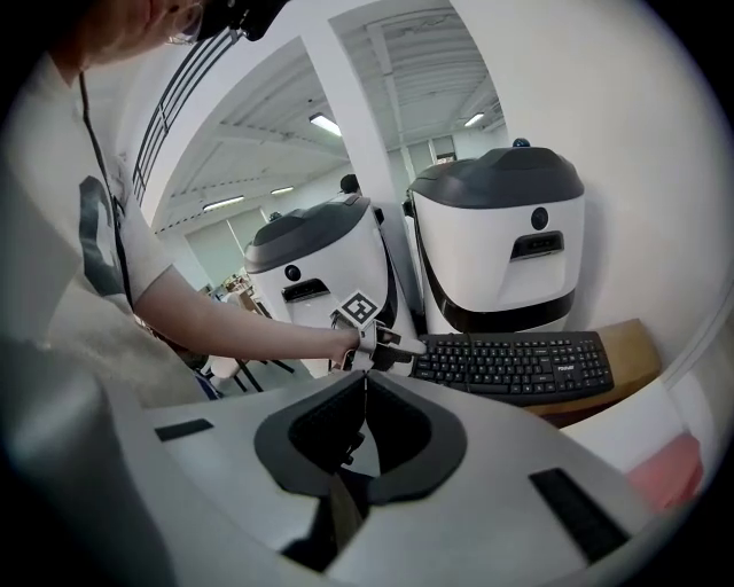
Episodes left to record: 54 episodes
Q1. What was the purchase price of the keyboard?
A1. The photo cannot show that.

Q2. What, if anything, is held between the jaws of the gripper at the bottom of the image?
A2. Nothing appears to be held.

Q3. How far is point column 275, row 343 to the keyboard @ column 515, row 364, in mm? Format: JSON
A3. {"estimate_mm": 446}

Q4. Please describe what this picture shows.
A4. A wide-angle view over a gripper shows a person in a light T-shirt reaching towards a black keyboard, with two large white and dark grey machines standing behind it.

Q5. Can you estimate how far point column 287, row 292 is from point column 376, row 214, in mm? Format: JSON
A5. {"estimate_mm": 609}

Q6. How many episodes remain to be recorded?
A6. There are 54 episodes left to record.

Q7. please estimate depth for point column 376, row 214
In mm, please. Format: JSON
A7. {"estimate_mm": 872}

